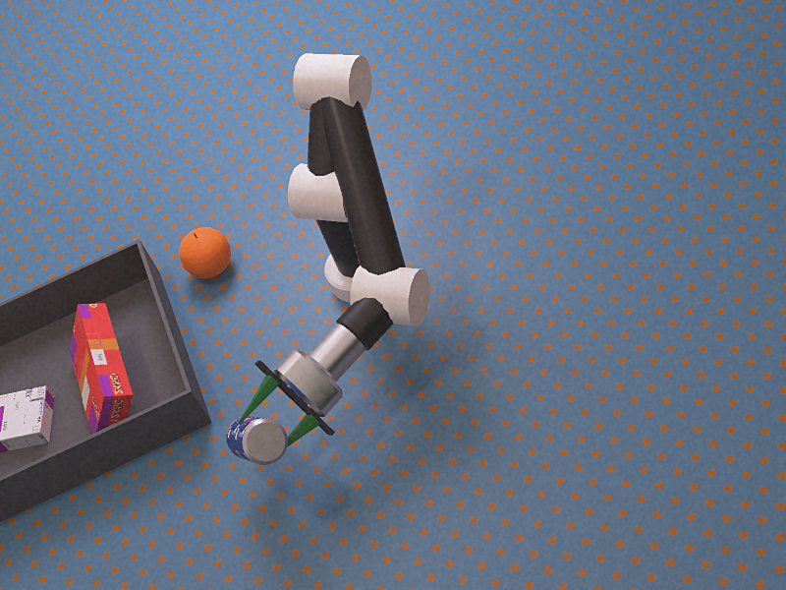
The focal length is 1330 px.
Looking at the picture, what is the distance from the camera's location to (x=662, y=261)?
1722mm

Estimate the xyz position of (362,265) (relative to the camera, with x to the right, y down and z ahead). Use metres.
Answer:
(-0.038, -0.037, 1.636)

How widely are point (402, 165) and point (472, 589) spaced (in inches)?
27.22

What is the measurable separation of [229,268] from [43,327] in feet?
0.94

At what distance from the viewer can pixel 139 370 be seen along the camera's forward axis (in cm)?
182.8

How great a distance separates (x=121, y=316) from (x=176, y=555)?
41.3 centimetres

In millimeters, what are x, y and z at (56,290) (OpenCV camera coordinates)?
(-479, -6, 1887)

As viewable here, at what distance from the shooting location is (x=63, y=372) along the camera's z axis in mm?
1861

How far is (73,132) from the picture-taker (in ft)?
7.18

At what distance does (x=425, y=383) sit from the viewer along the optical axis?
1696mm

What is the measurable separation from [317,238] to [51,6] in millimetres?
864

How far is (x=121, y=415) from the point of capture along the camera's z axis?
5.650 ft

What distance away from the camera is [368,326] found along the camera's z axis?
5.264 feet

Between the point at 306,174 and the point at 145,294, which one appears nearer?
the point at 306,174

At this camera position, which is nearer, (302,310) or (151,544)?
(151,544)

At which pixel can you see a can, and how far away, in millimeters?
(257, 440), 1519 millimeters

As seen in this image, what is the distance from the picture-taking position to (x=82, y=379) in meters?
1.79
